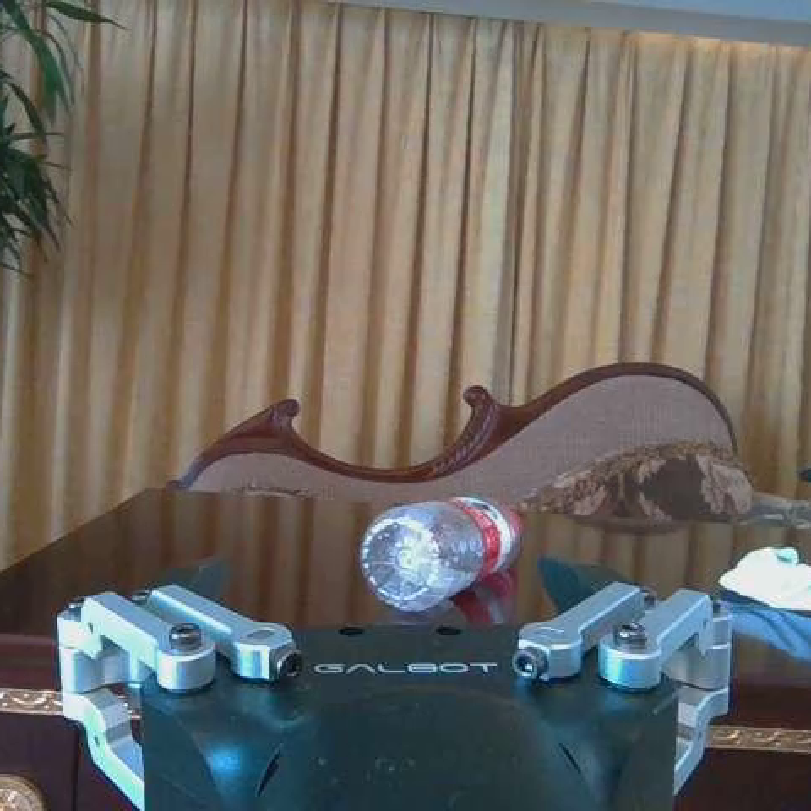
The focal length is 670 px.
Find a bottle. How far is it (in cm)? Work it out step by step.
Pixel: (424, 549)
Edges: (418, 504), (463, 589)
Size in the image = √((463 − 418)² + (589 − 504)²) = 96 px
Actual size ≈ 6.1 cm
Distance from the camera = focal length × actual size ÷ size in the image = 670 × 6.1 ÷ 96 = 42.6 cm
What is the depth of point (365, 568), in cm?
41.6
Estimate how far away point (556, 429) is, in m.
1.972
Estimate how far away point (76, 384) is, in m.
2.460
